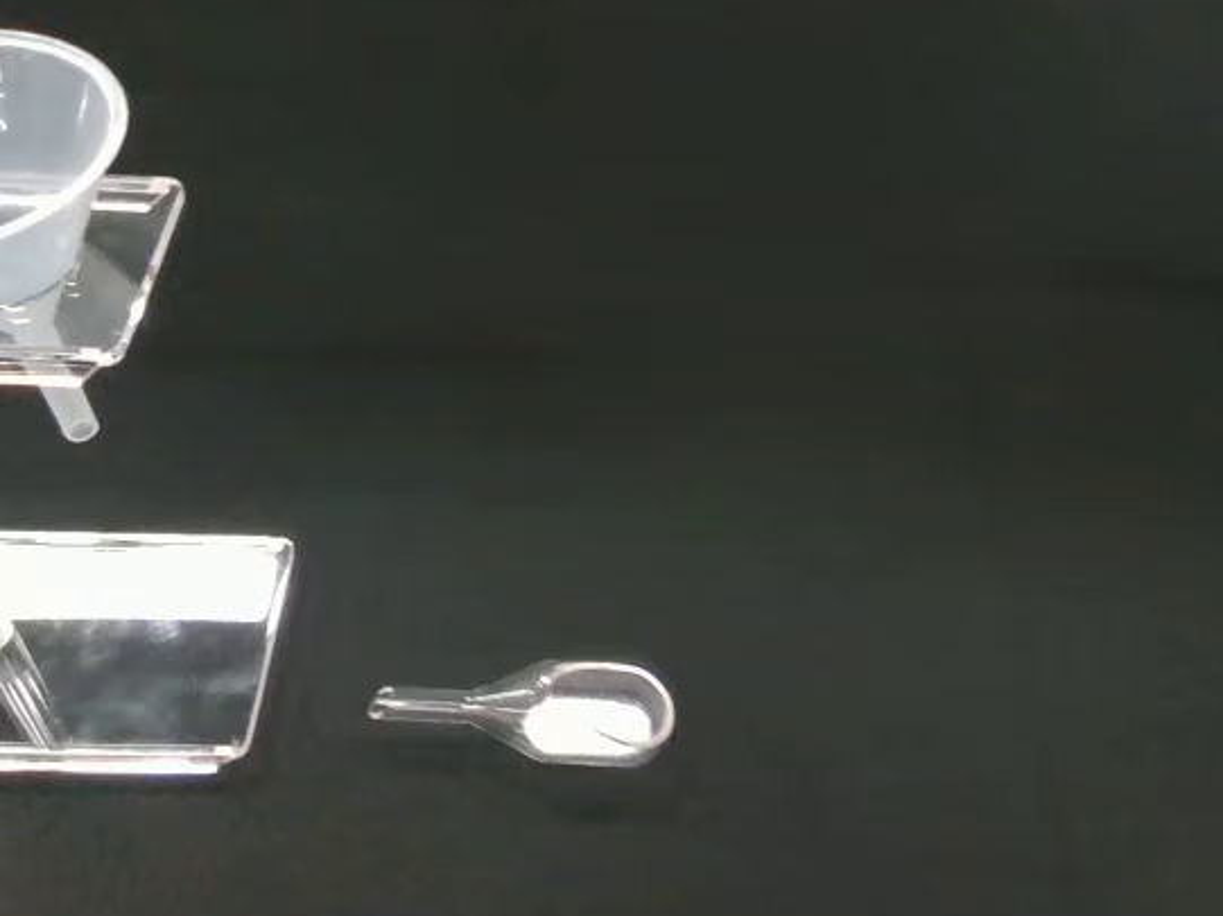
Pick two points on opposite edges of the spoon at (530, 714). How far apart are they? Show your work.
Real span ≈ 10.9 cm
Edge pixels: (369, 714), (674, 714)
Apparent span = 674 - 369 = 305 px
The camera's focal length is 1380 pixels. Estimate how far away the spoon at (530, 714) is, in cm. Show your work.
Depth = focal length * real span / apparent span = 1380 * 10.9 / 305 = 49.3 cm
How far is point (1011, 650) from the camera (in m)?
0.536
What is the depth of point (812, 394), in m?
0.622
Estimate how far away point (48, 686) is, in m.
0.493
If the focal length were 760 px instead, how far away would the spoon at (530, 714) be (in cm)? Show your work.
Depth = focal length * real span / apparent span = 760 * 10.9 / 305 = 27.2 cm
